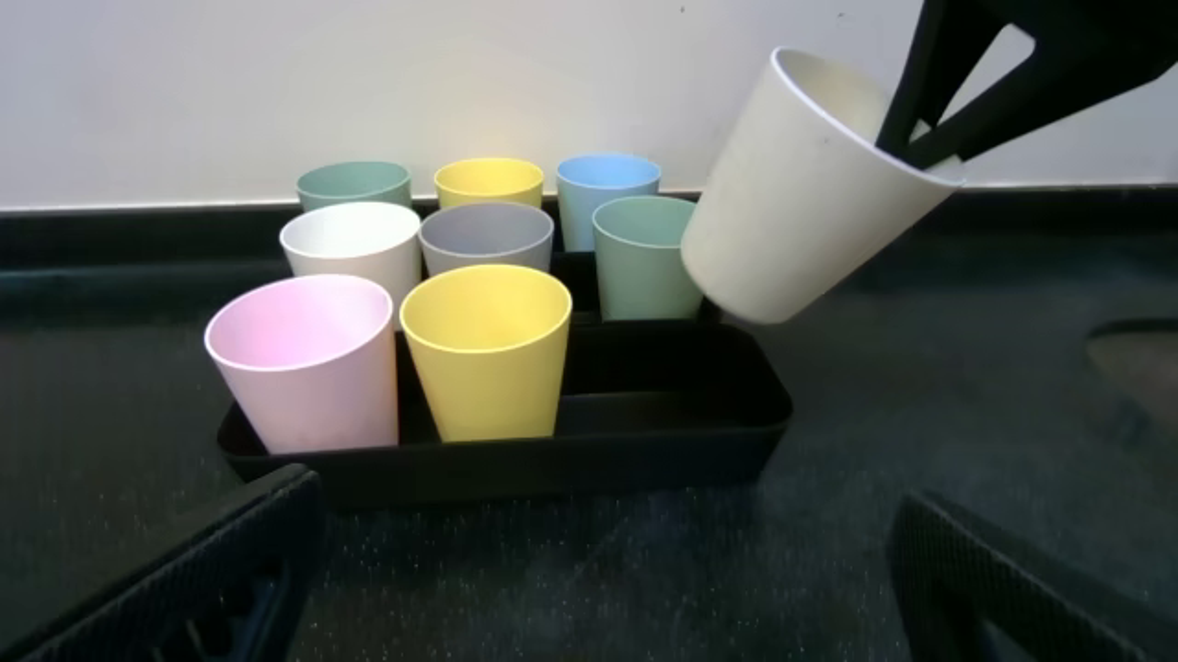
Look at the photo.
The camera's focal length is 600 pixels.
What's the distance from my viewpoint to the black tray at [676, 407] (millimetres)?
336 mm
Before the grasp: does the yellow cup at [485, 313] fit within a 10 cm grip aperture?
yes
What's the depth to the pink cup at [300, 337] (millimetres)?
281 mm
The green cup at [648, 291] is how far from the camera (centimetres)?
32.7 cm
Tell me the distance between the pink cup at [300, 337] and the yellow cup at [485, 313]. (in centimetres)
8.7 cm
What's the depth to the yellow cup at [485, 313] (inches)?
11.6 in
